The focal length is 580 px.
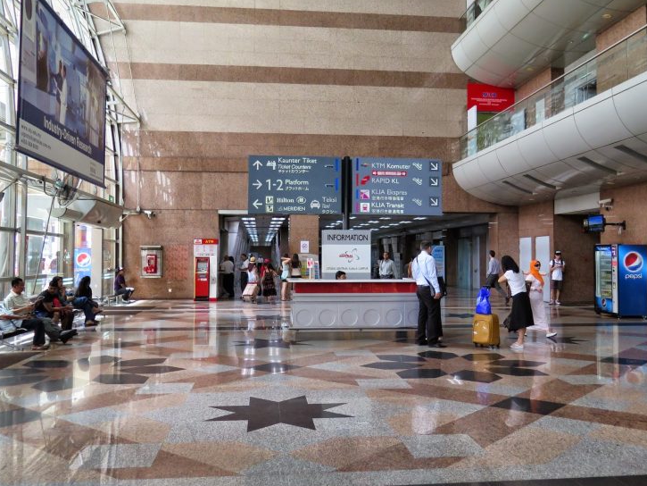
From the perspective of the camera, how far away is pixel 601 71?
13.3 meters

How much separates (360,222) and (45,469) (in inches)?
1043

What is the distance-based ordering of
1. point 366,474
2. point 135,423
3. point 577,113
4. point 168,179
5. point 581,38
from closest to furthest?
point 366,474 → point 135,423 → point 577,113 → point 581,38 → point 168,179

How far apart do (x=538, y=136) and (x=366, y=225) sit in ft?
56.2

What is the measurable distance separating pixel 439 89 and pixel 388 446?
2010cm

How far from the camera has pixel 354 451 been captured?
4.72m

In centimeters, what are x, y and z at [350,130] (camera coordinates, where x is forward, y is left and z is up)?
(2248, -104, 435)

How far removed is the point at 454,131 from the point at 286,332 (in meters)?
13.8

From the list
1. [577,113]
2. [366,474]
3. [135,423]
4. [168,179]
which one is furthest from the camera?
[168,179]

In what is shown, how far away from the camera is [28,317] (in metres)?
10.2

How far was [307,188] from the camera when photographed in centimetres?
1604

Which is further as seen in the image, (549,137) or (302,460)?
(549,137)

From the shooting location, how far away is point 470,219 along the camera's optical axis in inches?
1011

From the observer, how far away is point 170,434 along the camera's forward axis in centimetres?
520

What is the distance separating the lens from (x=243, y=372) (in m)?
8.02

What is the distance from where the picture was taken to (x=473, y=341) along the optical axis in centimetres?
1049

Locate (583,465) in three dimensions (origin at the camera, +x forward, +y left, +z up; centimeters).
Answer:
(436, -194, -166)

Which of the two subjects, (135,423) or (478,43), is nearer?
(135,423)

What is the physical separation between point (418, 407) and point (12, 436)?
12.4 feet

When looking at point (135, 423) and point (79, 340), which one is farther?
point (79, 340)

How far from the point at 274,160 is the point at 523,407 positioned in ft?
37.6

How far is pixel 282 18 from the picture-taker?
22370 millimetres

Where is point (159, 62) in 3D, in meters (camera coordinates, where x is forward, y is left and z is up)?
(22.01, 6.22, 6.85)
